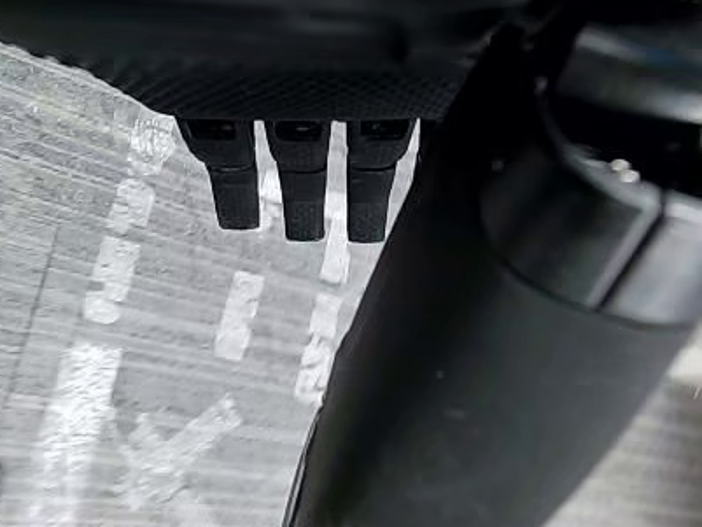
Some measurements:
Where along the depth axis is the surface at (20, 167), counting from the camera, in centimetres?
53.0 cm
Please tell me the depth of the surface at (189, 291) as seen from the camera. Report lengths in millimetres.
614 mm
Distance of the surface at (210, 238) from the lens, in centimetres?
63.1 cm
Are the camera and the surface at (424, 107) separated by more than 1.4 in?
Yes
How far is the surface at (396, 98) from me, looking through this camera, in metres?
0.076 m
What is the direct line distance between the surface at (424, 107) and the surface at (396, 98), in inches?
0.2 in
